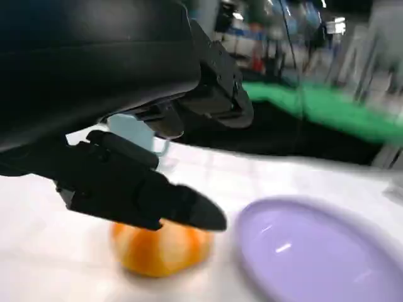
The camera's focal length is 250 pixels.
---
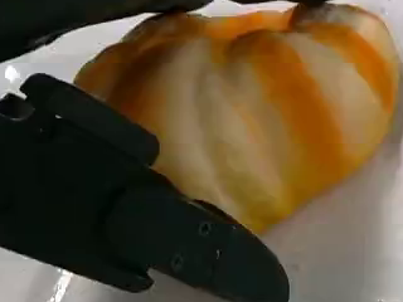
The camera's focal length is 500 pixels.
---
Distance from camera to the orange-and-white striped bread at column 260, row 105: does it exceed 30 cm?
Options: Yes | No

No

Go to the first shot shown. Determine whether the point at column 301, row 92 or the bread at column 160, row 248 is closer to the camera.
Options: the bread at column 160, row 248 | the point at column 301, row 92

the bread at column 160, row 248

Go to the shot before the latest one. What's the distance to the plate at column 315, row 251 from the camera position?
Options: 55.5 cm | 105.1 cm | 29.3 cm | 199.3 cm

29.3 cm

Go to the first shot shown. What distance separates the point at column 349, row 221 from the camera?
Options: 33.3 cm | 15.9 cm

33.3 cm

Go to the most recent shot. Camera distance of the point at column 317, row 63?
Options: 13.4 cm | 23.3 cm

13.4 cm

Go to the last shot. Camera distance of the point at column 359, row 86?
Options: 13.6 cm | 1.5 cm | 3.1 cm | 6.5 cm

13.6 cm

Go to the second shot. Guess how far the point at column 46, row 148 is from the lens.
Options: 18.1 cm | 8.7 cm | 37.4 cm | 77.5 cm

8.7 cm

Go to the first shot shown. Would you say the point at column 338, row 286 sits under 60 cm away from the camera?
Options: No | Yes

Yes

